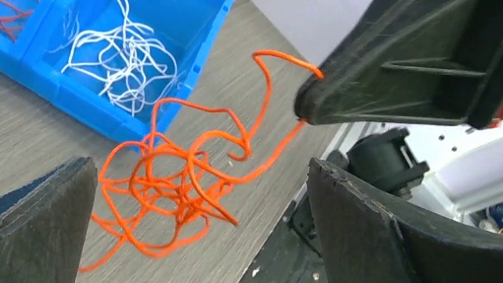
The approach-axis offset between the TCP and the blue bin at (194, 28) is 36.8 cm.
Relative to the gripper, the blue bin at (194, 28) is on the left.
